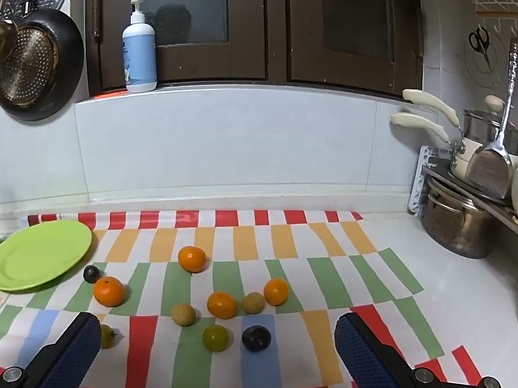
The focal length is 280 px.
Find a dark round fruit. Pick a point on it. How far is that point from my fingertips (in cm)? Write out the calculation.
Where the fingertips would meet: at (220, 308), depth ≈ 12.9 cm
Dark round fruit: at (256, 338), depth ≈ 27.7 cm
Ahead = object depth − fingertip depth = 27.7 − 12.9 = 14.8 cm
Right of the fingertips ≈ 3.8 cm
Down from the fingertips ≈ 7.5 cm
Straight-line distance = √(ahead² + right² + down²) = √(14.8² + 3.8² + 7.5²) = 17.0 cm
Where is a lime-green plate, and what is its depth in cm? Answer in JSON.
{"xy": [41, 252], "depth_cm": 44.9}
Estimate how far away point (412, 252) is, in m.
0.435
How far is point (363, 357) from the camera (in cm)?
8.0
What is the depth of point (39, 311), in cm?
32.8
